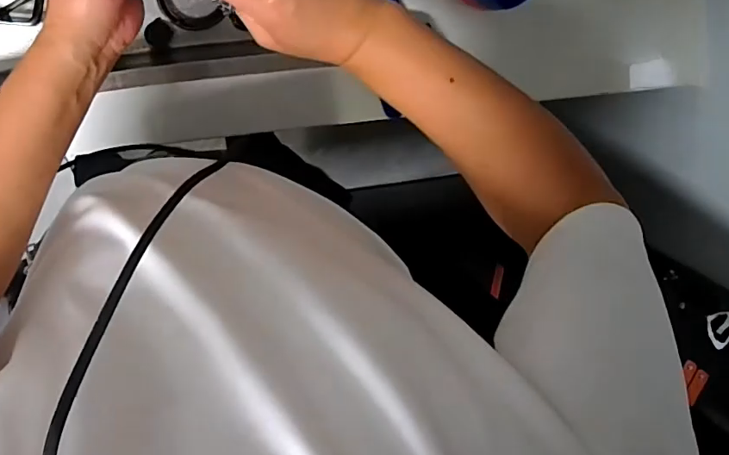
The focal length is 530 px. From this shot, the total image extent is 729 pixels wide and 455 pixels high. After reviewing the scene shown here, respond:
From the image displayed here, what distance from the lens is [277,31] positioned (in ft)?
1.179

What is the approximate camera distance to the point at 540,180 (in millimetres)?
371

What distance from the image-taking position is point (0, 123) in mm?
284

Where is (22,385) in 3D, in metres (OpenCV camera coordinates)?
(-0.161, 0.086, 0.215)

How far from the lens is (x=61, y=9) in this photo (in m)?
0.299

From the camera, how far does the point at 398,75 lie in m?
0.388

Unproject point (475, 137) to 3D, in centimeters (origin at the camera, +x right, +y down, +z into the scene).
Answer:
(8.4, -6.2, 38.1)

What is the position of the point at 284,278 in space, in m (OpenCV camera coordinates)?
(-0.044, 0.028, 0.291)

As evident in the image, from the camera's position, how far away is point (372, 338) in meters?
0.264

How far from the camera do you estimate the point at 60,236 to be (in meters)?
0.354

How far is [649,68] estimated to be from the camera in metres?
0.875

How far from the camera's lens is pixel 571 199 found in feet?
1.228
